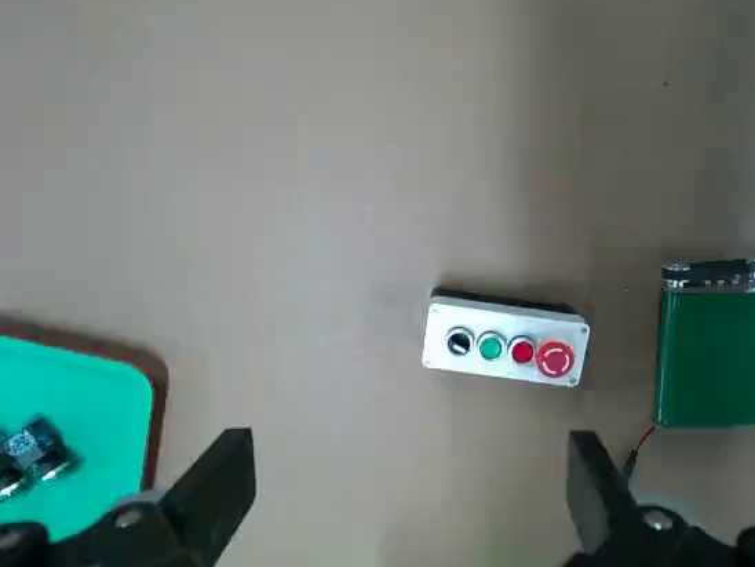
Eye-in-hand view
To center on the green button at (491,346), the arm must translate right.
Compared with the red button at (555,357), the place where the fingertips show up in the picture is lower.
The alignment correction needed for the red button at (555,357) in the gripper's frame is 0.116 metres right and 0.092 metres down.
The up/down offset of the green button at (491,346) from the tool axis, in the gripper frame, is 0.083 metres down.
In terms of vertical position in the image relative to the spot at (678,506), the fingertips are further up.
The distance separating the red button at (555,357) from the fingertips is 0.409 metres.
